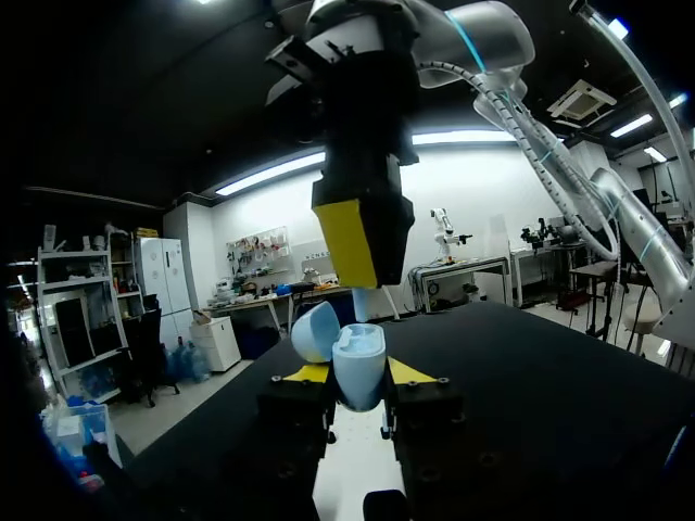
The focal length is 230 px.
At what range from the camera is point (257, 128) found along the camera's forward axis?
8.989ft

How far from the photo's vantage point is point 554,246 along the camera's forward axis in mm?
2188

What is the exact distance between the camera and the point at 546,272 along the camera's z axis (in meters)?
2.776

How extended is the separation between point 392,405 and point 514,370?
11.54 inches

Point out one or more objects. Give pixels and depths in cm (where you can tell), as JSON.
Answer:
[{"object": "case", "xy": [358, 365], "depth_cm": 9.0}, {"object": "pale earbud", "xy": [359, 304]}]

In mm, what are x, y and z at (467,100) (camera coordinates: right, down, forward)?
(1571, -2611, 2458)

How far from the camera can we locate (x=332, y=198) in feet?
0.285

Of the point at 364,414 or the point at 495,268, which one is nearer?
the point at 364,414

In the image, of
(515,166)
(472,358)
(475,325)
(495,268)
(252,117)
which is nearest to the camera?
(472,358)

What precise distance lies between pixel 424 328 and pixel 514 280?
281.5 centimetres

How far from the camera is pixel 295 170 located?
10.440 ft

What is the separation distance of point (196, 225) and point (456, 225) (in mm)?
4043

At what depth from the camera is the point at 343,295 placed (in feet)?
9.377

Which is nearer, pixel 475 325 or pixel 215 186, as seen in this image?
pixel 475 325

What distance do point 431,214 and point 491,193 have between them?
3.618 ft

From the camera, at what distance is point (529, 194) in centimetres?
276.4

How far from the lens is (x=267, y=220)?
3.271m

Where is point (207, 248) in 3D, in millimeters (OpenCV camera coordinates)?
(-2648, -429, 3246)
